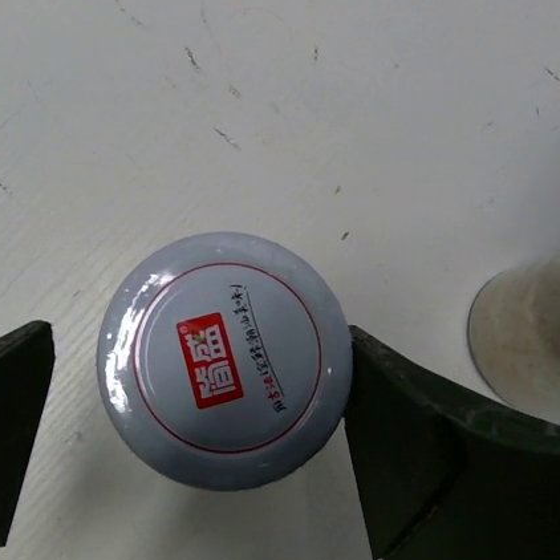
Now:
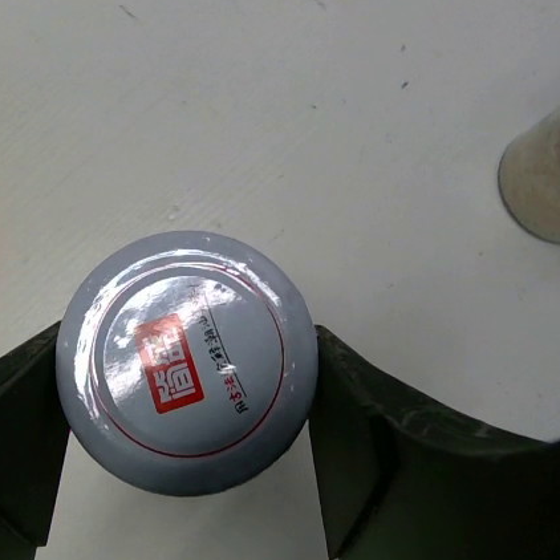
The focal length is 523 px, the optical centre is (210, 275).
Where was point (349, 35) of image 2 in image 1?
[271, 180]
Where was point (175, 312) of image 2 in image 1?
moved
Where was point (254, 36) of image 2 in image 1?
[155, 195]
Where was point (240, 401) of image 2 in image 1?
moved
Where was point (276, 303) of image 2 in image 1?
moved
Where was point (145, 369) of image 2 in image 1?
moved
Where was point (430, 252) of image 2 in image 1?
hidden
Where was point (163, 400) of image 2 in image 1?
moved
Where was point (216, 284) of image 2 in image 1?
moved
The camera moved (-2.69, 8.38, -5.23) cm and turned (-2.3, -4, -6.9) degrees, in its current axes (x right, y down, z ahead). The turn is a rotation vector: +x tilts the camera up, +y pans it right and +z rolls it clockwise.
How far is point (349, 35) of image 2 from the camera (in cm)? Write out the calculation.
In image 1: (271, 180)
Lens distortion: small
Without the rotation = (271, 180) rotated by (2.3, 4, 6.9) degrees = (321, 167)
Parallax in y = 167 − 35 = 132 px
Pixels from centre = 167 − 275 = -108 px
Depth = (focal length × move down − pixels from centre × move ahead) ÷ parallax = (523 × 8.38 − (-108) × (-5.23)) ÷ 132 = (4382.74 − 564.84) ÷ 132 = 3817.9 ÷ 132 = 28.9 cm
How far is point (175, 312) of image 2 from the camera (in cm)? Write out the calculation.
In image 1: it moved, so can't triangulate
Estimated depth ≈ 12.0 cm
